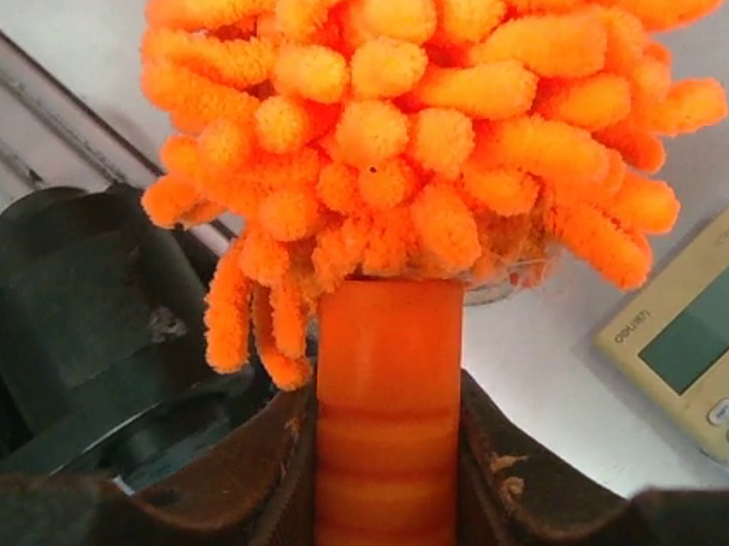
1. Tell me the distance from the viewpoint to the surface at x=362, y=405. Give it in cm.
11.0
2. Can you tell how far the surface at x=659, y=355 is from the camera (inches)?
10.4
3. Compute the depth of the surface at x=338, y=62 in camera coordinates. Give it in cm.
9.9
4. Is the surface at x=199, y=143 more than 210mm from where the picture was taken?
No
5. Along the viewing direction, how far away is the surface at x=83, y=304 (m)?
0.186
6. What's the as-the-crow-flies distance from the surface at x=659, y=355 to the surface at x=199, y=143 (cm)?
21.9
